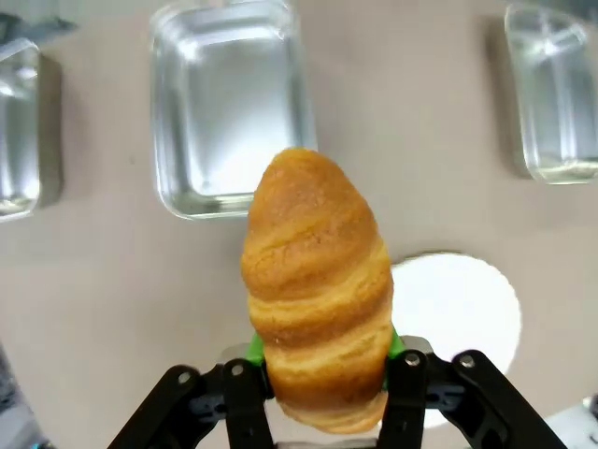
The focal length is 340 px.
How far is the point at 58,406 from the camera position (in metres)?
0.361

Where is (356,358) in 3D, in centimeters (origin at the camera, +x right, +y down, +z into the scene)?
(1.8, 4.0, 10.0)

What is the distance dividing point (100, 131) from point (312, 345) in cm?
32.4

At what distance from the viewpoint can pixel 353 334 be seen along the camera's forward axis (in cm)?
10.0

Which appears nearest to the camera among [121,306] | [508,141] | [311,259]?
[311,259]

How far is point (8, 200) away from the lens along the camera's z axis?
0.307 metres

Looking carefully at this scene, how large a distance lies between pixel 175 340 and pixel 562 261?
0.474 m

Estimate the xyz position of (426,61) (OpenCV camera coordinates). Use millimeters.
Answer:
(129, -170, 298)

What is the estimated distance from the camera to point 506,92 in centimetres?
28.6

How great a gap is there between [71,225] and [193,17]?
0.831ft

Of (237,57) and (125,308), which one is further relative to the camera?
(125,308)

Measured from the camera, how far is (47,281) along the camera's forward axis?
329 mm

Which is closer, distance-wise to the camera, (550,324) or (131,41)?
(131,41)

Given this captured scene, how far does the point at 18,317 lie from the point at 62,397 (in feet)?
0.423

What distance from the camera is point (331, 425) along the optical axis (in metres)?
0.116

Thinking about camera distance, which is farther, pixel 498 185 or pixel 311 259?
pixel 498 185

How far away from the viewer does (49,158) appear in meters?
0.278

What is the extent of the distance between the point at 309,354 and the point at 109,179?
0.304 metres

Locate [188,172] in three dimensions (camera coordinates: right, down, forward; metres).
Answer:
(-0.105, -0.054, 0.306)

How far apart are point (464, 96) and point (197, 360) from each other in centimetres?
40.2

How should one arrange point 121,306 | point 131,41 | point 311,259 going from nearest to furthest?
1. point 311,259
2. point 131,41
3. point 121,306

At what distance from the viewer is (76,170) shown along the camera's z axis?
1.013 ft

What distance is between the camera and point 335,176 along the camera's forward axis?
0.339 feet
